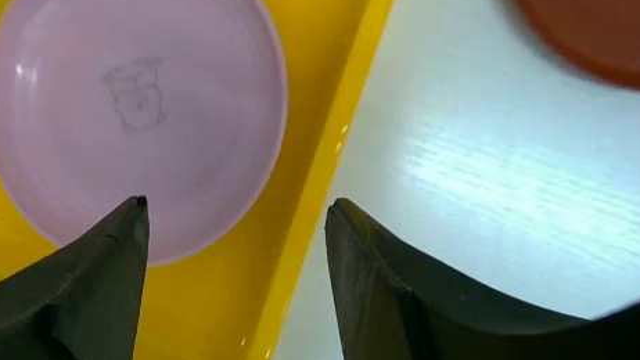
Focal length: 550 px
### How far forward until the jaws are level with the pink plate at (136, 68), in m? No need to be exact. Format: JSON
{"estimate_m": 0.17}

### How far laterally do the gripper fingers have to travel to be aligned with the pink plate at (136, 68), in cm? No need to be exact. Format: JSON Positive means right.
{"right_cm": -6}

